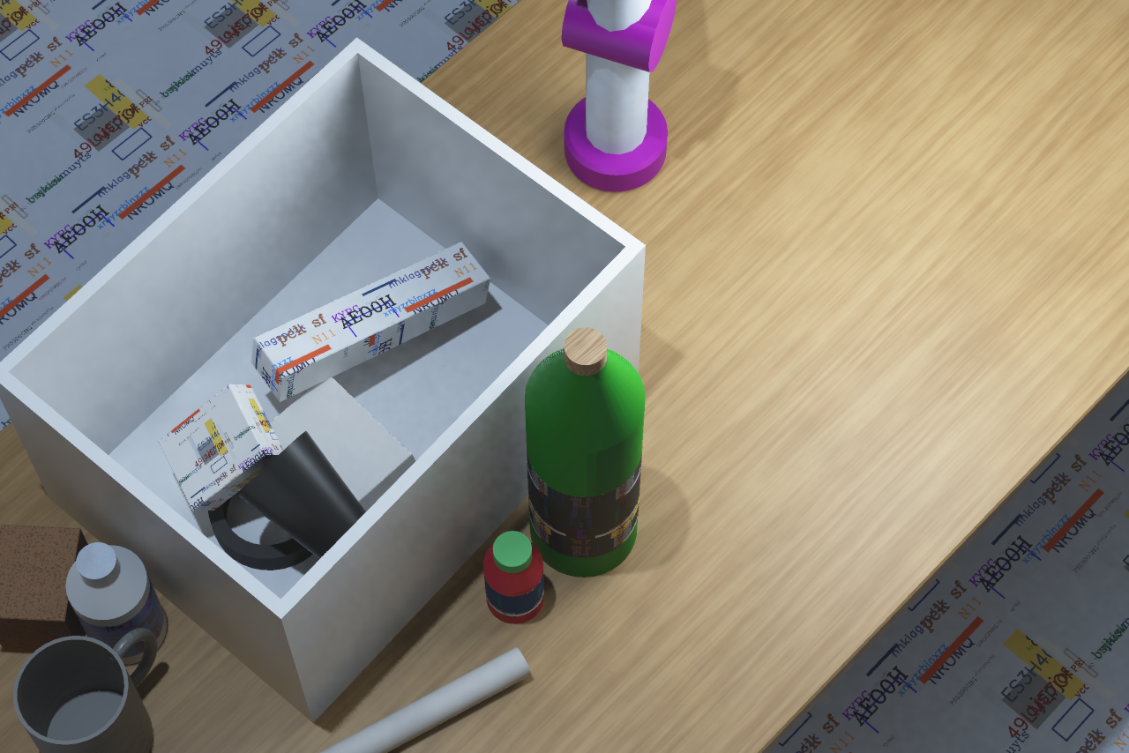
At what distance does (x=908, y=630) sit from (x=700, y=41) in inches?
35.27

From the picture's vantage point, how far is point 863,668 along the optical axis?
2.651 m

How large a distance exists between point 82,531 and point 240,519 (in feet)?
0.425

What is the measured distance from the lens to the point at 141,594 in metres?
1.721

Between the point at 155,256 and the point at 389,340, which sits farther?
the point at 389,340

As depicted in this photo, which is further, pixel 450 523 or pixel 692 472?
pixel 692 472

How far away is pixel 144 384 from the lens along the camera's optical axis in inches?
73.07

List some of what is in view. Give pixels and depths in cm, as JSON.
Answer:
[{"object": "bottle", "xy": [584, 455], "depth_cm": 163.1}, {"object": "box", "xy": [36, 585], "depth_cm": 175.1}]

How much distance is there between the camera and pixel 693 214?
78.43 inches

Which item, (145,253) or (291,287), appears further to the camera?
(291,287)

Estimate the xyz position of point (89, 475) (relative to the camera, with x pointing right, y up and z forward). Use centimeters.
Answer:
(-35.4, -7.4, 168.3)

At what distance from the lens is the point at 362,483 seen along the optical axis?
1.794 m

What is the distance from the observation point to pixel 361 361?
6.098 feet

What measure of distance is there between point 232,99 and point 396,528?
1491mm

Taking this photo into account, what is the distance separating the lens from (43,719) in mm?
1752

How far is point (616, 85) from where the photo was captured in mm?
1889

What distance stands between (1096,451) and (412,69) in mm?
1035

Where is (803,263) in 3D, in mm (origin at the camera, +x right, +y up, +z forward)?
(208, 99, 1969)
